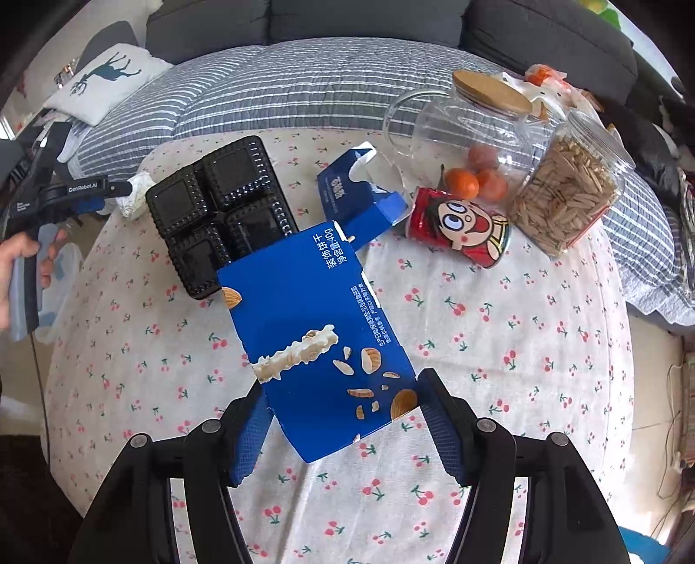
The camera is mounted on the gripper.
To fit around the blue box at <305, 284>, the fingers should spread 5.5 centimetres.
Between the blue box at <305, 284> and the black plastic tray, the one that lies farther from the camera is the black plastic tray.
